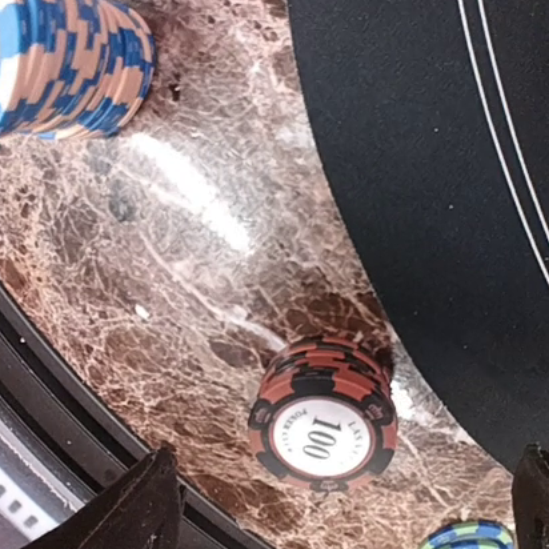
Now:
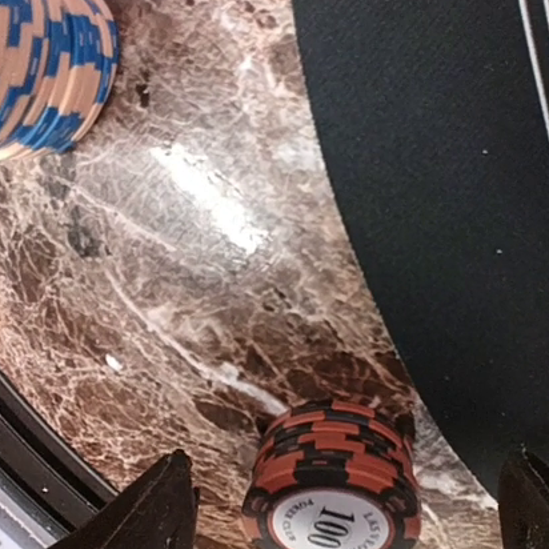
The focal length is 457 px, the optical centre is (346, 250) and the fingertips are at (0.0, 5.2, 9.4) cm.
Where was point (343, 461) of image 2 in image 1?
[330, 373]
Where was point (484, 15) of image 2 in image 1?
[434, 27]
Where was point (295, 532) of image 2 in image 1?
[292, 443]
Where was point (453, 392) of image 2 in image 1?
[421, 326]
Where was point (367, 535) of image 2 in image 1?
[352, 444]
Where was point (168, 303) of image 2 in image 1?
[191, 256]
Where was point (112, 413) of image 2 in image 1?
[137, 359]
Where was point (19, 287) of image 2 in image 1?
[62, 250]
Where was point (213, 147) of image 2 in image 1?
[230, 131]
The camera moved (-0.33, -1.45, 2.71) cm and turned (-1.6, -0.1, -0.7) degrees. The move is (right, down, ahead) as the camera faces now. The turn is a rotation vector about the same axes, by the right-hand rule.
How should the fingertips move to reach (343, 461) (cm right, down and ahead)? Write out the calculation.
Same point in image 1: (330, 373)
Lens distortion: too large to triangulate
Depth by eye ≈ 8.3 cm
Right of the camera ≈ -0.1 cm
Down from the camera ≈ 4.2 cm
Offset = (right, down, depth) - fingertips = (-0.1, 4.2, 8.3) - (0.0, 5.2, 9.4) = (-0.1, -1.0, -1.1) cm
Is that point where the fingertips would close? maybe
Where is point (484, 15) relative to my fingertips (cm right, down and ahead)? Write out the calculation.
Same point in image 1: (434, 27)
Lens distortion: too large to triangulate
Depth by eye ≈ 7.8 cm
Right of the camera ≈ 2.7 cm
Down from the camera ≈ -4.5 cm
Offset = (right, down, depth) - fingertips = (2.7, -4.5, 7.8) - (0.0, 5.2, 9.4) = (2.7, -9.7, -1.6) cm
Is that point where the fingertips would close? no
